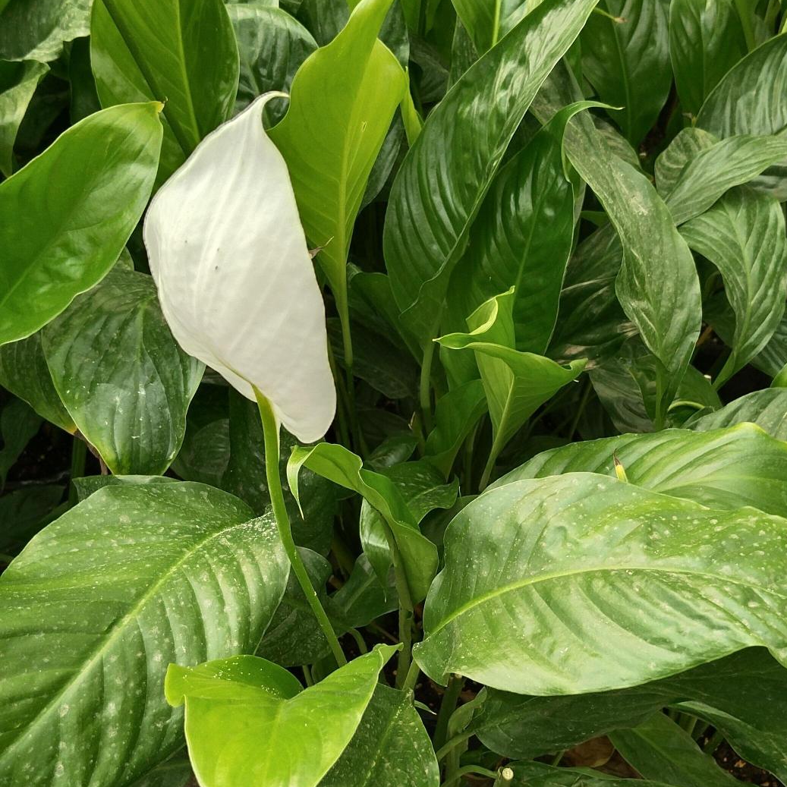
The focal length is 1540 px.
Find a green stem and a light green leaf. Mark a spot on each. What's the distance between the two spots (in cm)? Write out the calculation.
Green stem: pixel (285, 525), depth ≈ 57.6 cm
Light green leaf: pixel (345, 115), depth ≈ 61.0 cm
Difference across the image ≈ 16.3 cm
Depth difference = 61.0 - 57.6 = 3.4 cm
Straight-line distance = sqrt(difference across the image^2 + depth difference^2) = sqrt(16.3^2 + 3.4^2) = 16.7 cm
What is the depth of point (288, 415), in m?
0.52
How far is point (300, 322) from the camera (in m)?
0.49
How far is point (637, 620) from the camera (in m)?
0.54
